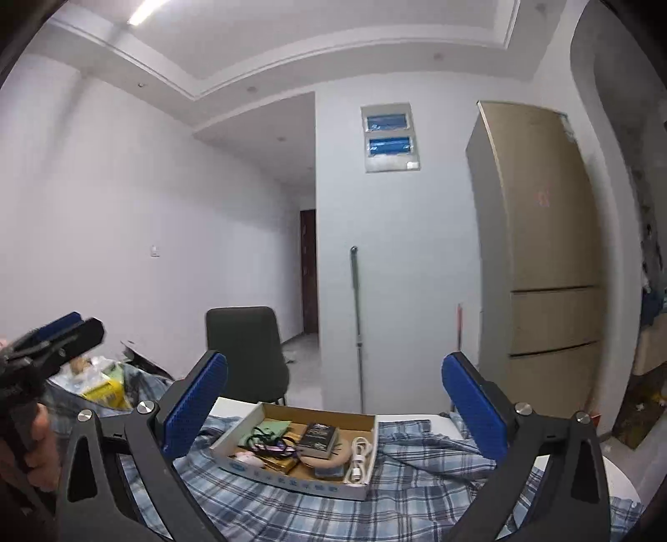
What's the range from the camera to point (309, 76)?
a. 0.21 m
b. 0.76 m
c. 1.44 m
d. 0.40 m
c. 1.44 m
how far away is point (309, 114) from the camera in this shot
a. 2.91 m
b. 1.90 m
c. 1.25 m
b. 1.90 m
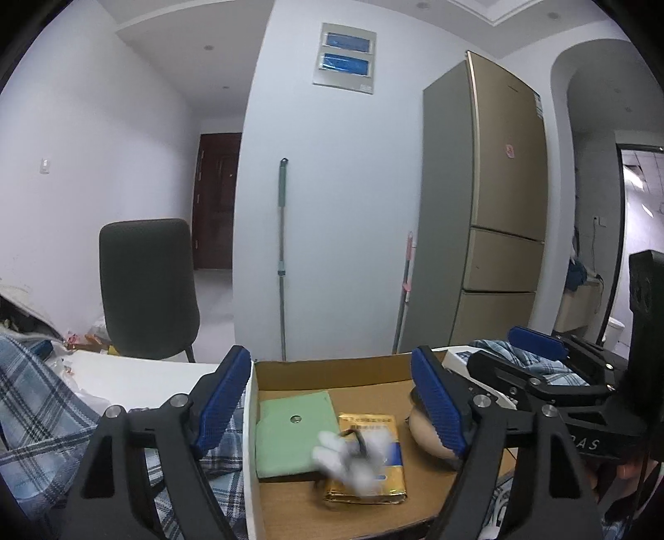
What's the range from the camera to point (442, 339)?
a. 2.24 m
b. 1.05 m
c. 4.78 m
b. 1.05 m
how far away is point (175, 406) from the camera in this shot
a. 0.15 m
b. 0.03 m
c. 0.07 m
c. 0.07 m
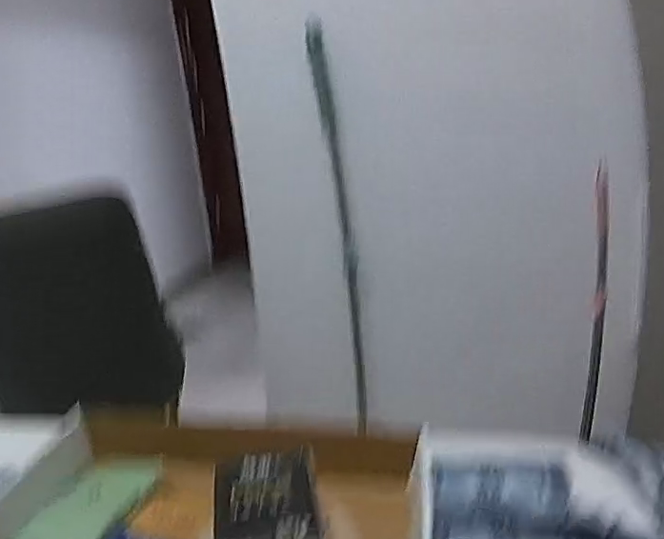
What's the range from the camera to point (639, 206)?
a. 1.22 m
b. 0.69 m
a. 1.22 m
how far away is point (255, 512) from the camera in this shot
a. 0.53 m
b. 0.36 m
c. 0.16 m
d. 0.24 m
d. 0.24 m
